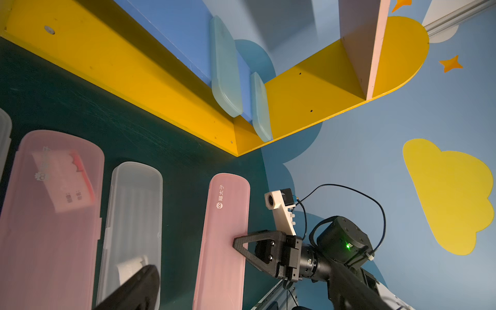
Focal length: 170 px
How distant is the pink case at <221, 265> from the gripper fingertips?
[A] 0.088 m
[B] 0.135 m
[C] 0.206 m
[D] 0.058 m
C

